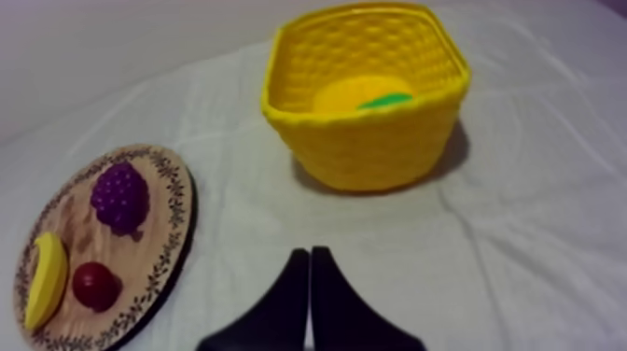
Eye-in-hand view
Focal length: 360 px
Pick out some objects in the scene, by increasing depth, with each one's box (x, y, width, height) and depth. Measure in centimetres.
1. red toy fruit: [72, 261, 49, 51]; 28.7 cm
2. yellow toy banana: [24, 232, 44, 98]; 30.7 cm
3. round wooden plate: [14, 145, 181, 206]; 32.6 cm
4. purple toy grapes: [91, 161, 58, 73]; 35.4 cm
5. green toy object: [357, 92, 55, 17]; 40.1 cm
6. yellow basket: [261, 3, 209, 187]; 44.4 cm

